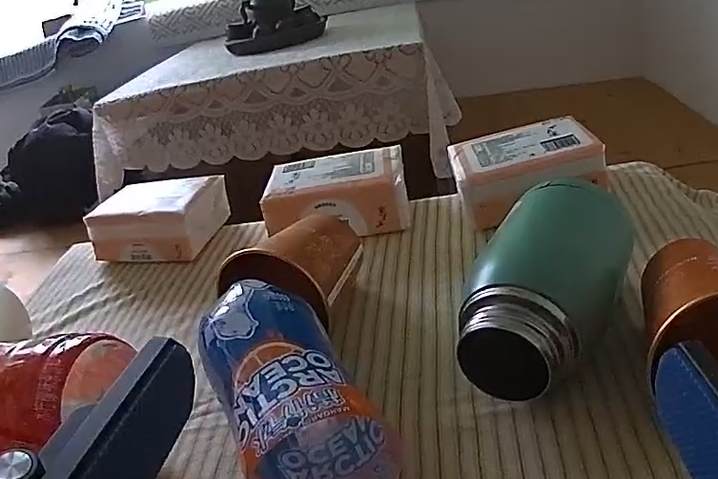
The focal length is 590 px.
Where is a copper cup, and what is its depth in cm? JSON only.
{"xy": [697, 297], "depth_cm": 22.2}
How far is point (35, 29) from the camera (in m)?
1.848
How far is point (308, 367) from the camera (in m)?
0.236
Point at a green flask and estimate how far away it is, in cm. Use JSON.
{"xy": [543, 283], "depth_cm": 25.9}
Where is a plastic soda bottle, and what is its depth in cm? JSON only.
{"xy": [321, 456], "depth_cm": 20.4}
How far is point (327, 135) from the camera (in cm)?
114.1
